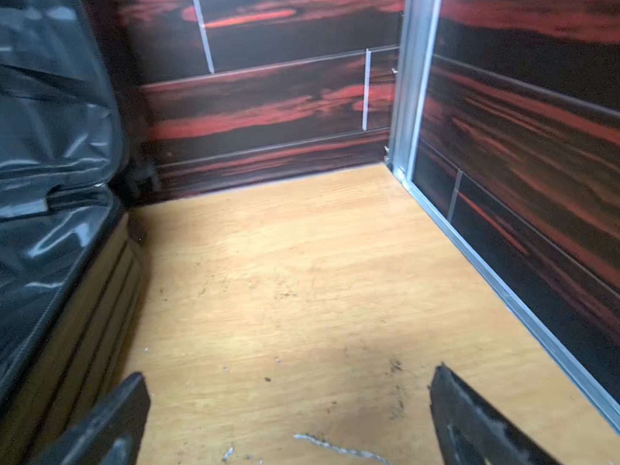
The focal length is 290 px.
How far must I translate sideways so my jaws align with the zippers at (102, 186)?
Close to 18.9cm to the left.
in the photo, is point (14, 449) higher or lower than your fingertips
In the photo, point (14, 449) appears lower than the fingertips.
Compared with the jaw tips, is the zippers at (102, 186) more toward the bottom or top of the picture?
The zippers at (102, 186) is closer to the top edge than the jaw tips.
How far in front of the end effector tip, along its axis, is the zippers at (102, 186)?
Around 22.8cm forward.
